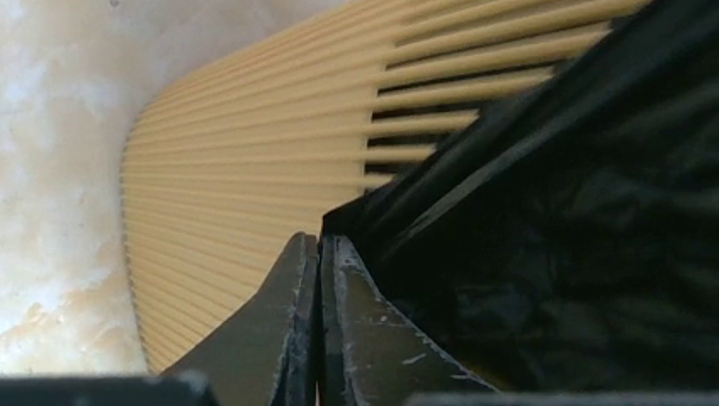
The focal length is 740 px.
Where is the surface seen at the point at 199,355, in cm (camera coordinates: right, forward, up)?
(-1.9, 8.8, -1.8)

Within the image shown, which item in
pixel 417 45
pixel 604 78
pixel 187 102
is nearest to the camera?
pixel 604 78

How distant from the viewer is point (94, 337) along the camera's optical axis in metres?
0.323

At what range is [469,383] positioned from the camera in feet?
0.260

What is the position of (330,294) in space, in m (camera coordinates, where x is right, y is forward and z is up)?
(-0.005, 0.112, -0.014)

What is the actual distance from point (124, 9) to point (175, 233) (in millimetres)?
120

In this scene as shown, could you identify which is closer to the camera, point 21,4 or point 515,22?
point 515,22

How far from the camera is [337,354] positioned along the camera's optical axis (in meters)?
0.090

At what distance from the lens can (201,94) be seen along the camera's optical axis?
0.276 m

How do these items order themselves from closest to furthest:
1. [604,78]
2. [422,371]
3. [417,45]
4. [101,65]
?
[422,371] < [604,78] < [417,45] < [101,65]

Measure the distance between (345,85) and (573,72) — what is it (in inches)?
2.99

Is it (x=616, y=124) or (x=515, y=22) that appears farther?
(x=515, y=22)

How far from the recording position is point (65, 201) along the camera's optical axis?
1.025 feet

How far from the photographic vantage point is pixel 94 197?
1.049 feet

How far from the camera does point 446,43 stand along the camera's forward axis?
170mm

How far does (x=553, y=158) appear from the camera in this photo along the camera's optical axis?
0.460ft

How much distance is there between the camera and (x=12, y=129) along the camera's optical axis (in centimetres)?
29.8

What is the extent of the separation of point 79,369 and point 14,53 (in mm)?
139

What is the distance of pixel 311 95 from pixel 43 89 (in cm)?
15.6

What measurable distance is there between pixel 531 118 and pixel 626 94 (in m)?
0.017

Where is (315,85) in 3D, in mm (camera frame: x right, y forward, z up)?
(-13, 209, 34)

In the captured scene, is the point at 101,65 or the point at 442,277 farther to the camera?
the point at 101,65

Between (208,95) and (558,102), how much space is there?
165 mm
